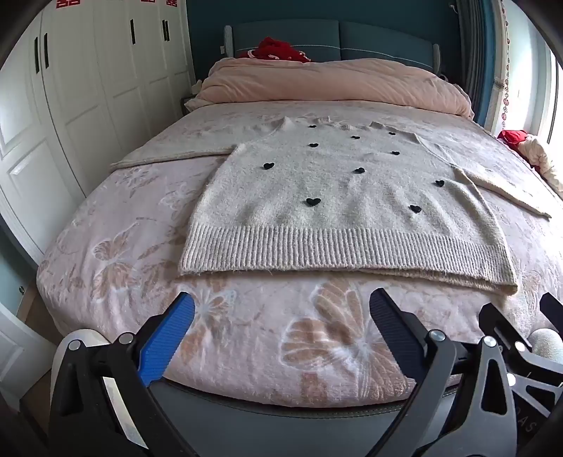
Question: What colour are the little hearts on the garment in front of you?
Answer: The little hearts are black.

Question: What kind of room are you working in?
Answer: A bedroom

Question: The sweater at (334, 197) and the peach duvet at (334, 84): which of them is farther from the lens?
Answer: The peach duvet.

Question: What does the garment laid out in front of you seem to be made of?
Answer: It seems to be made of a soft knitted fabric.

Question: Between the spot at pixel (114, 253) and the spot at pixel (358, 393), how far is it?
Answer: 335 mm.

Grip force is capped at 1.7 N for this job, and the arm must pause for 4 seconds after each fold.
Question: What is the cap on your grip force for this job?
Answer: My grip force is capped at 1.7 N.

